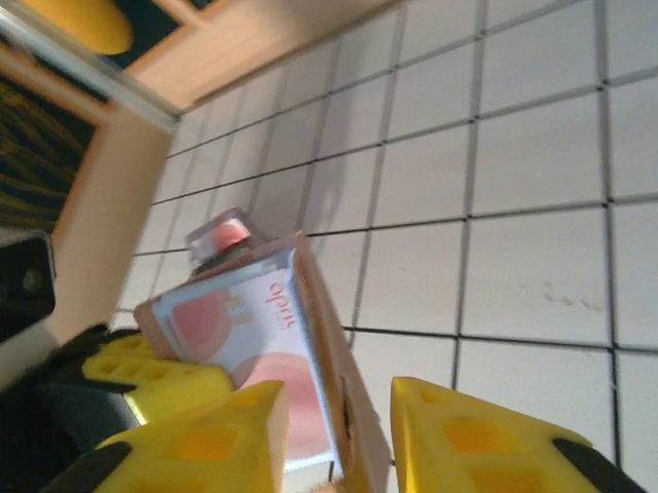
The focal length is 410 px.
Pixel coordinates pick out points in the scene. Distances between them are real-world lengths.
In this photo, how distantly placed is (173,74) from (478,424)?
0.840m

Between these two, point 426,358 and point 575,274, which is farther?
point 426,358

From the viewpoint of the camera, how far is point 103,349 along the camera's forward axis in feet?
0.621

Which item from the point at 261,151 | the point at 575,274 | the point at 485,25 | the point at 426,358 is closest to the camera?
the point at 575,274

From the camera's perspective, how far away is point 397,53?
470mm

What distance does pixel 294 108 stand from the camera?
0.566 metres

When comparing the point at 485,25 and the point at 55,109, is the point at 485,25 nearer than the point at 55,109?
Yes

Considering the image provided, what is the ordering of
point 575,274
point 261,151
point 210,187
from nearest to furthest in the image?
1. point 575,274
2. point 261,151
3. point 210,187

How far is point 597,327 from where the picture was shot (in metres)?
0.258

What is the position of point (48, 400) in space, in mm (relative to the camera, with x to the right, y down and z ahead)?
(-116, 62, 167)

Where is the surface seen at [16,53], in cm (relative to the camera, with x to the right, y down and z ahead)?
(-52.7, -33.3, 68.0)

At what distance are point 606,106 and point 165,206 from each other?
64.8 cm

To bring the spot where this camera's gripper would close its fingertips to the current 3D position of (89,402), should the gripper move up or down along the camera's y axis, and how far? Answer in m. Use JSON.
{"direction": "down", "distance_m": 0.026}

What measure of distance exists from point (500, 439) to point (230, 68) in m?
0.761

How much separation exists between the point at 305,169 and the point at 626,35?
0.328 m

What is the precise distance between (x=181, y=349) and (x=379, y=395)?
20.9cm

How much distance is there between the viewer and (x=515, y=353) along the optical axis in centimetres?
28.3

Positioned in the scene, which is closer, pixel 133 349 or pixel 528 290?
pixel 133 349

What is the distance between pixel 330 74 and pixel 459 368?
0.412 metres

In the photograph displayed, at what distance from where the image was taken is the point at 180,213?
0.670m

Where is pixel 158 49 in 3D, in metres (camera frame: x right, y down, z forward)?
(-0.296, -0.351, 0.702)

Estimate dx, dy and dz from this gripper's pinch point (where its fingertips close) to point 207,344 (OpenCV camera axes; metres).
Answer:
(-0.053, 0.005, 0.076)

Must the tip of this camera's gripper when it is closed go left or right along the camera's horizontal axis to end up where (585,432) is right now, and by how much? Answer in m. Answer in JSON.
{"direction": "right", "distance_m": 0.154}

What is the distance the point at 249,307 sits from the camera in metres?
0.161

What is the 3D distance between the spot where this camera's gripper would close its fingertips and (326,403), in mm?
68

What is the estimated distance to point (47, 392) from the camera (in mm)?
165

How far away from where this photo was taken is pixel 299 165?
51.3 centimetres
